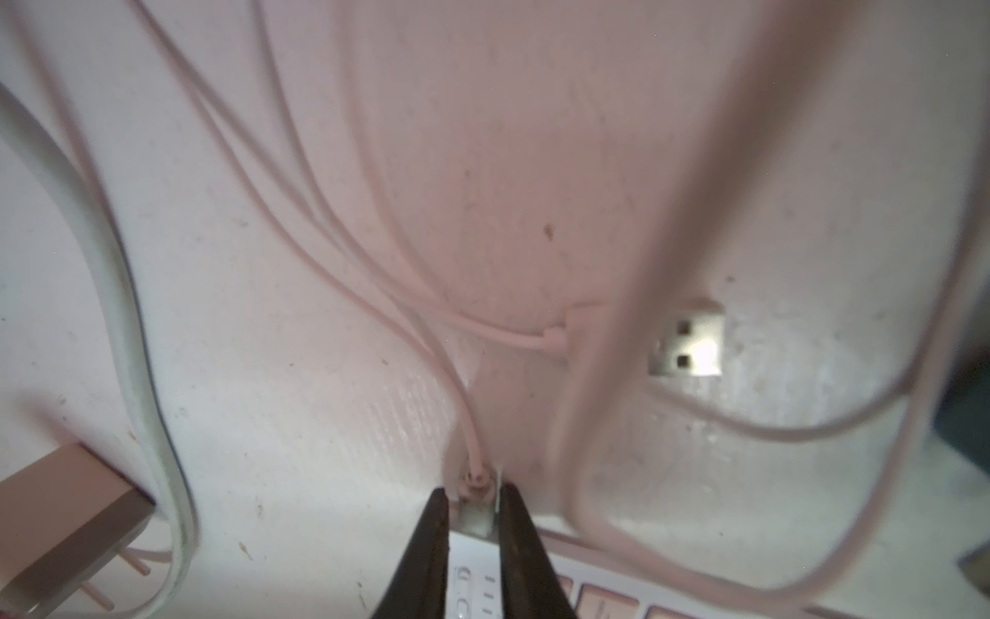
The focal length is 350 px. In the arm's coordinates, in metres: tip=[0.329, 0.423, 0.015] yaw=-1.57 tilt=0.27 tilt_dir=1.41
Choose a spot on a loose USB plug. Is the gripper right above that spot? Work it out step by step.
Loose USB plug: at (689, 344)
Going straight down, the gripper lands at: (480, 506)
Offset right in the picture ≈ 0.041 m
Offset up in the picture ≈ 0.052 m
Picture right, in the arm's axes = (cos(yaw), sin(yaw)) = (cos(-1.57), sin(-1.57)) = (0.001, -1.000)
Picture up, in the arm's axes = (-sin(yaw), cos(yaw)) = (1.000, 0.001)
Move = offset right * picture right + offset up * picture up = 0.041 * (0.001, -1.000) + 0.052 * (1.000, 0.001) = (0.052, -0.041) m
Target = tip + move = (0.329, 0.423) + (0.052, -0.041) = (0.381, 0.382) m
Length of the move = sqrt(0.052^2 + (-0.041)^2) = 0.066 m
Lined up (within 0.02 m)? 0.066 >= 0.02, so no
